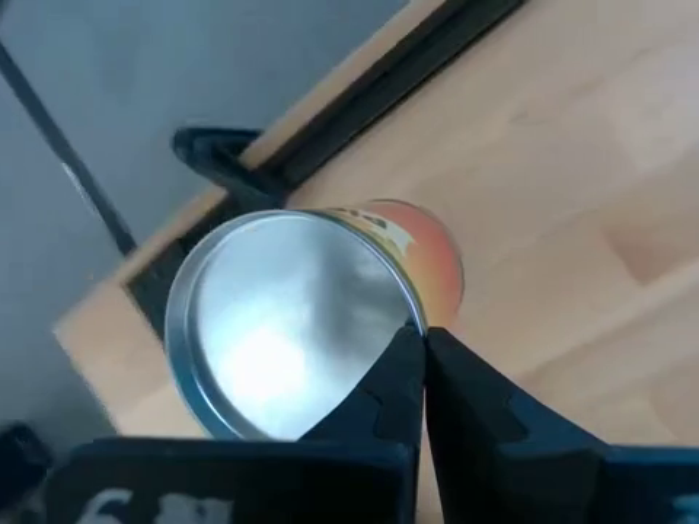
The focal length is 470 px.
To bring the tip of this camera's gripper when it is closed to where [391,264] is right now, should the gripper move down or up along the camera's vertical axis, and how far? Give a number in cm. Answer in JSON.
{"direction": "up", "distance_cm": 2.0}

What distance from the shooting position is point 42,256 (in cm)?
162.2

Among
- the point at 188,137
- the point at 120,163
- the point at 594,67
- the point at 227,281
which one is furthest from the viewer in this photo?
the point at 120,163

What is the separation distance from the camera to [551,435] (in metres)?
0.058

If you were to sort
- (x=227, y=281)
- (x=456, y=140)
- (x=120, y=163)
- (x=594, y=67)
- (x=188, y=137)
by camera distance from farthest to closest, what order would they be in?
1. (x=120, y=163)
2. (x=188, y=137)
3. (x=456, y=140)
4. (x=594, y=67)
5. (x=227, y=281)

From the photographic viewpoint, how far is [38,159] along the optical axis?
153.8cm

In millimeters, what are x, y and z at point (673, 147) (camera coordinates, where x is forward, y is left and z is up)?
(207, -149, 53)

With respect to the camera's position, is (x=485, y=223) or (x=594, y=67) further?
(x=485, y=223)

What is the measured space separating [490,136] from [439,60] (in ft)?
0.148

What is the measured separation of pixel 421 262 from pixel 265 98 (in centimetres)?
113.7

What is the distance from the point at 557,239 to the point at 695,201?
0.206 ft

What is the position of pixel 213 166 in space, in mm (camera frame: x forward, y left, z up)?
(261, 74, 52)

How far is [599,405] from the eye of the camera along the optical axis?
243 millimetres

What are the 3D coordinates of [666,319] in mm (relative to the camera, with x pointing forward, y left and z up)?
(222, -157, -28)

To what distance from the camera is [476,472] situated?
65 mm

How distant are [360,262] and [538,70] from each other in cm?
16.0

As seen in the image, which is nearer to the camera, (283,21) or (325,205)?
(325,205)

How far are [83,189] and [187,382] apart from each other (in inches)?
61.48

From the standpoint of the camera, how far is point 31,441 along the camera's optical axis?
1733 millimetres

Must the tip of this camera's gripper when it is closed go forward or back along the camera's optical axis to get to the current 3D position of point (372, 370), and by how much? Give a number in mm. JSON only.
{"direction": "back", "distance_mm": 28}

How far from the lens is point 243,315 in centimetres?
13.5

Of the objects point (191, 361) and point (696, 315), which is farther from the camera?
point (696, 315)

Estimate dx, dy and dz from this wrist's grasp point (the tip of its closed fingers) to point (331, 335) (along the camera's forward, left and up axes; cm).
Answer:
(2.2, 2.1, 0.0)

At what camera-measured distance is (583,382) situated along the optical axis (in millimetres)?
244

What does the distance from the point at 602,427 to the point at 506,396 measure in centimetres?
22.0

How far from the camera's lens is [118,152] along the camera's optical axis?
4.608ft

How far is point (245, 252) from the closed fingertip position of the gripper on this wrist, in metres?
0.055
